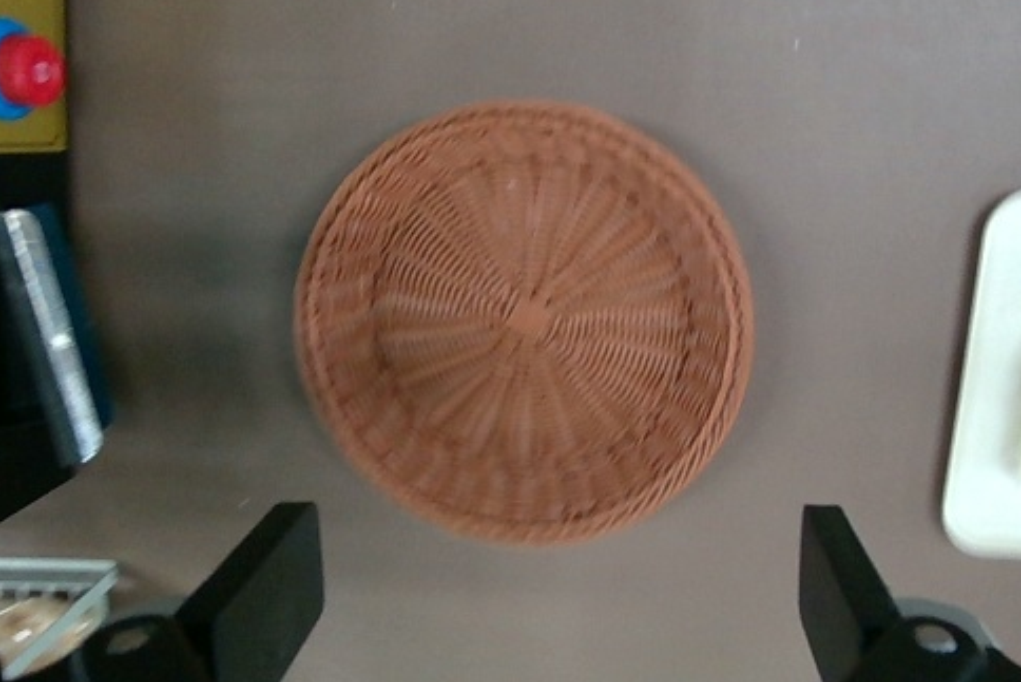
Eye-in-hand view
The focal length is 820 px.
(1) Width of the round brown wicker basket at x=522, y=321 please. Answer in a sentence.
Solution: The round brown wicker basket at x=522, y=321 is approximately 29.0 centimeters in width.
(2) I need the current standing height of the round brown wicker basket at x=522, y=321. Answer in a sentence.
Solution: The round brown wicker basket at x=522, y=321 rises 6.0 centimeters from the table.
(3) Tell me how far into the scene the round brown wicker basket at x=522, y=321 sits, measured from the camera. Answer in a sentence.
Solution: Relative to the camera, the round brown wicker basket at x=522, y=321 sits at a depth of 56.6 centimeters.
